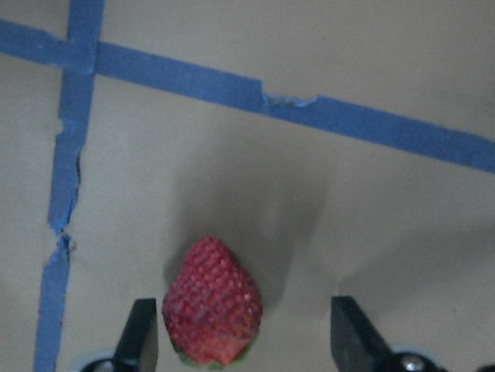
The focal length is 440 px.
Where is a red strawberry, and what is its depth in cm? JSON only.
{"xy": [211, 304], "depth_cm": 12.8}
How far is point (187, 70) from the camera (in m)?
0.128
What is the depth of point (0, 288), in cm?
16.5
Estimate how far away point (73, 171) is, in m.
0.143
